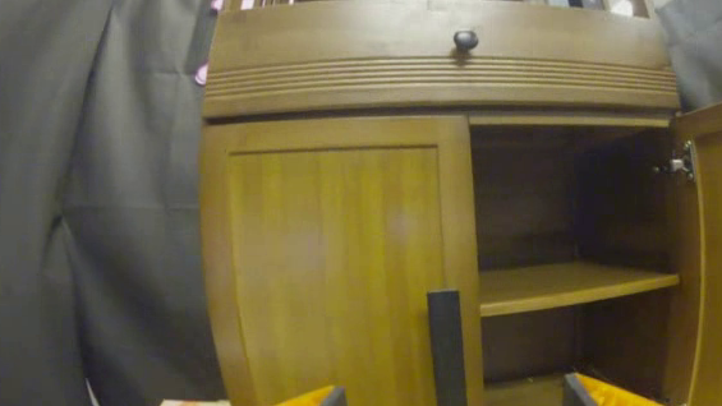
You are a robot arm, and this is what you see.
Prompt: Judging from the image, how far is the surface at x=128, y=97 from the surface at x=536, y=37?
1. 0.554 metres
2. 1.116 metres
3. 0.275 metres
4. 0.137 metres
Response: 2

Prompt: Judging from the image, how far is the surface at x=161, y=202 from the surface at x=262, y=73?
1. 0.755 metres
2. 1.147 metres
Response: 1

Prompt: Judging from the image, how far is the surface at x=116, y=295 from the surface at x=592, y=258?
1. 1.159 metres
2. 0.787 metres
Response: 1

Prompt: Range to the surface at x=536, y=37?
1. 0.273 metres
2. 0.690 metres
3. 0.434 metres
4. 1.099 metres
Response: 3

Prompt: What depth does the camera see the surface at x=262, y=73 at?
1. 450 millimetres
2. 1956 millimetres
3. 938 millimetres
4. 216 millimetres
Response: 1

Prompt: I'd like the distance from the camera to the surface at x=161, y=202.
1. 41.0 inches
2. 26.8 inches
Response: 1

